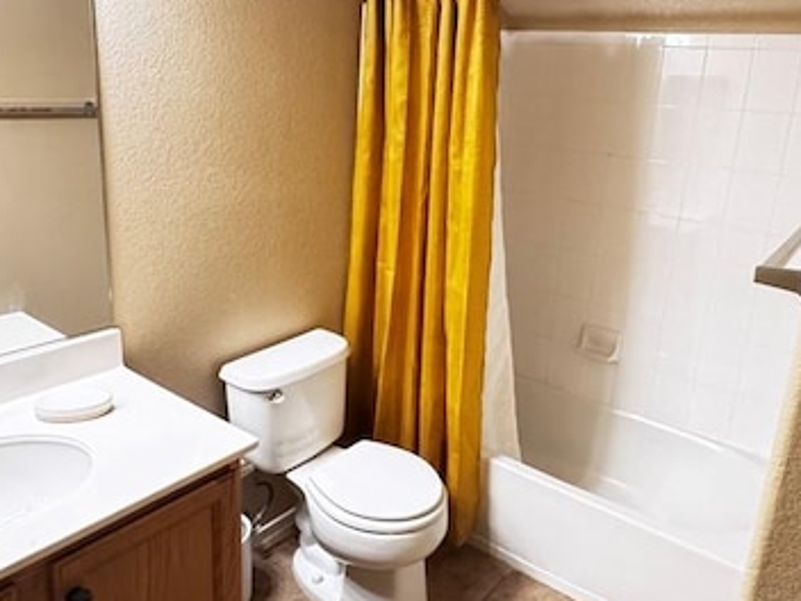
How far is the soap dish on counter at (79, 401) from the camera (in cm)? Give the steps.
Edge pixels: (34, 407), (114, 399)
True span ≈ 17.5 cm
Span in the image = √((114 - 34)² + (407 - 399)²) = 80 px
Focal length ≈ 630 px
Depth = focal length × true span / span in the image = 630 × 17.5 / 80 = 137.8 cm
